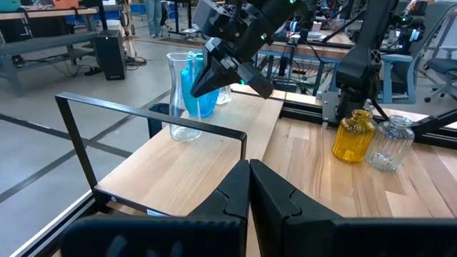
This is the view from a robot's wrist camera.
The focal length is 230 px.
Measured along its longest side, the yellow vase near [355, 128] is about 10 cm.
